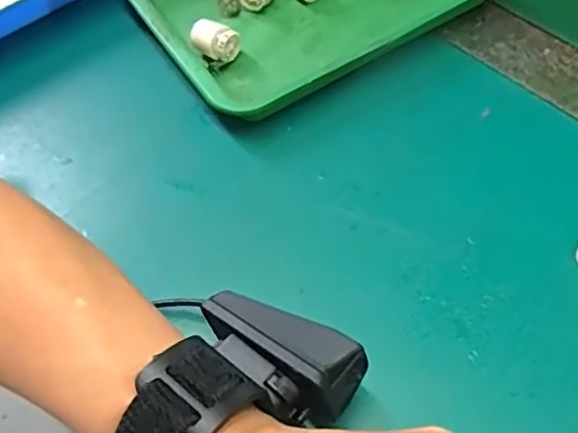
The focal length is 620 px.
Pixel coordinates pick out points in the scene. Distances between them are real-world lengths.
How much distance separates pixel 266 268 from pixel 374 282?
0.056 meters

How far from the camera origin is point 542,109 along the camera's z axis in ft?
1.191

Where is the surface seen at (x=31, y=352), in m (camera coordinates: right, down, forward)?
(-0.092, 0.049, 0.226)

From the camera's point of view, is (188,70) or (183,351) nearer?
(183,351)

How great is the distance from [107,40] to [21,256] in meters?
0.219

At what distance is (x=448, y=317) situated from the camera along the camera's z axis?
29.8 cm

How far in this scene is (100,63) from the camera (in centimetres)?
41.3

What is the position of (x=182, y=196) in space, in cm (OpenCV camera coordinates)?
(-5.8, -1.1, 34.5)

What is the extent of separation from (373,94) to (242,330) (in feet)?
0.616

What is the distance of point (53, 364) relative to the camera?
0.732 feet

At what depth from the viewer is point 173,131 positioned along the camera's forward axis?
36.4 cm

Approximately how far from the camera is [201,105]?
15.09 inches

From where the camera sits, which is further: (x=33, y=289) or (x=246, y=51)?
(x=246, y=51)

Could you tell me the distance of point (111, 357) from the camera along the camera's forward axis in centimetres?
22.1

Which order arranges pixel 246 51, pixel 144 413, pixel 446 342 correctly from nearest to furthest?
pixel 144 413 < pixel 446 342 < pixel 246 51

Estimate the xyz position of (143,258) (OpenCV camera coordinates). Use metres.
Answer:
(-0.076, 0.022, 0.330)

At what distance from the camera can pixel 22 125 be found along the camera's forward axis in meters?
0.387

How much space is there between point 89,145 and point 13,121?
0.206 ft

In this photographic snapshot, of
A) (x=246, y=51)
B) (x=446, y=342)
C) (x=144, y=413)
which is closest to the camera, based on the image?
(x=144, y=413)

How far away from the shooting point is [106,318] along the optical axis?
0.232 metres

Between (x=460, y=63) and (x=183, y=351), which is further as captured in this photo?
(x=460, y=63)

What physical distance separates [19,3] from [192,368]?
0.940 feet

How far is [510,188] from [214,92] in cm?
17.2
